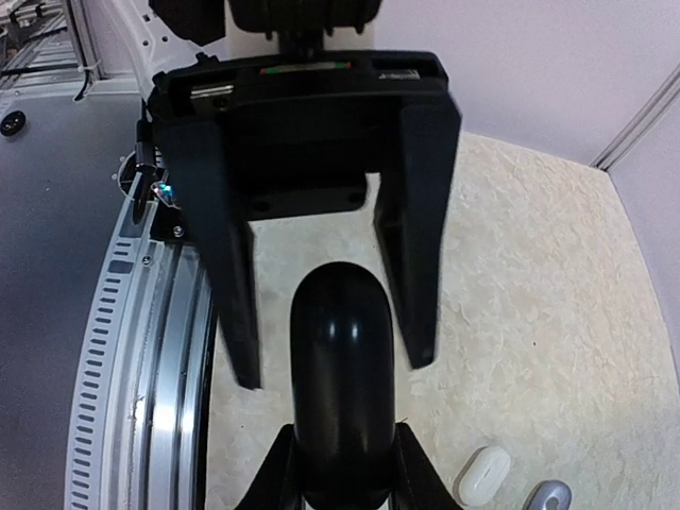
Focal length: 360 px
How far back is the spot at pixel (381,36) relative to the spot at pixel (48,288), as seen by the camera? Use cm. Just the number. 15.6
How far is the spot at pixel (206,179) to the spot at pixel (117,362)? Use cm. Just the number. 28.4
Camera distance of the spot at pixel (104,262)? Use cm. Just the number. 33.5
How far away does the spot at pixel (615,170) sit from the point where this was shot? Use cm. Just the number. 61.4
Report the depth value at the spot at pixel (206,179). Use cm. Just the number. 10.5
